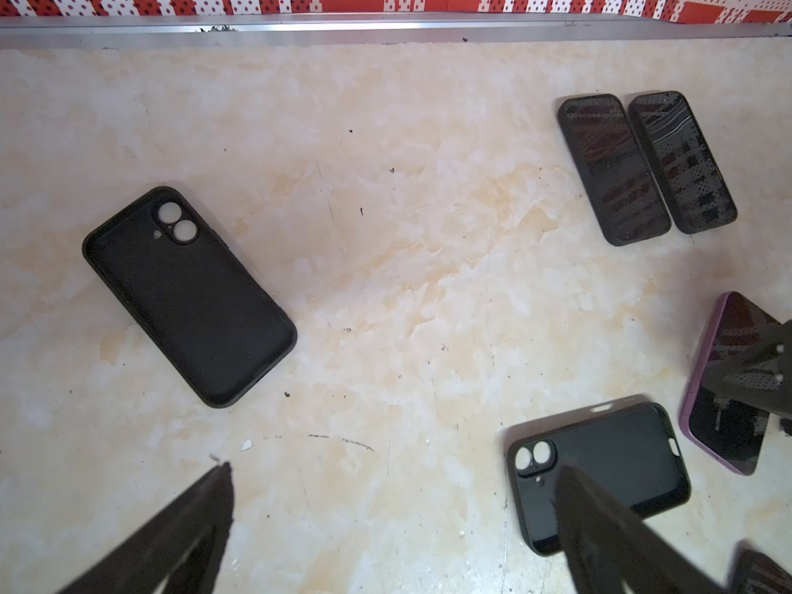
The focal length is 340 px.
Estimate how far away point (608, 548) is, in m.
0.072
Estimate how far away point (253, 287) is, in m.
0.251
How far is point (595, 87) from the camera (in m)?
0.371
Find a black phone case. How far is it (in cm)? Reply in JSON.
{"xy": [694, 189], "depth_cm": 34.7}
